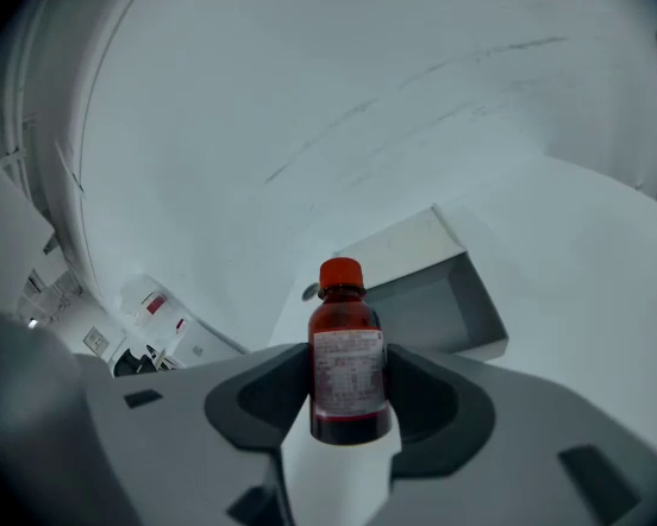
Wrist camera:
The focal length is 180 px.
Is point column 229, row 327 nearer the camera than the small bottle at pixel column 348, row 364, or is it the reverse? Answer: The small bottle at pixel column 348, row 364.
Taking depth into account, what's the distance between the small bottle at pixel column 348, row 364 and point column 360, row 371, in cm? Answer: 0.7 centimeters.
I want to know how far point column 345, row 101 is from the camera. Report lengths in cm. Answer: 30.3 centimeters.
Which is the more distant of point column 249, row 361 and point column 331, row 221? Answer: Point column 331, row 221.
